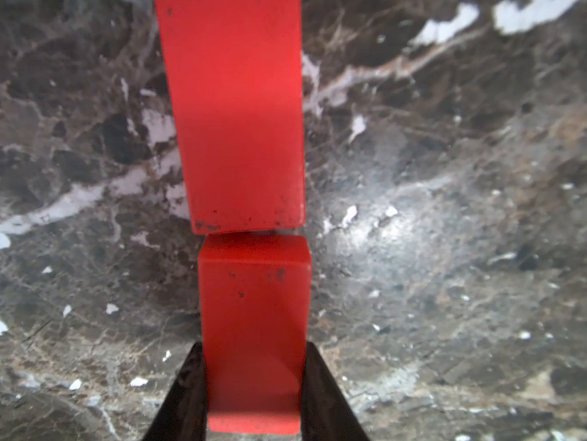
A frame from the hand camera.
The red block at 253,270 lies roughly 4cm from the fingertips.
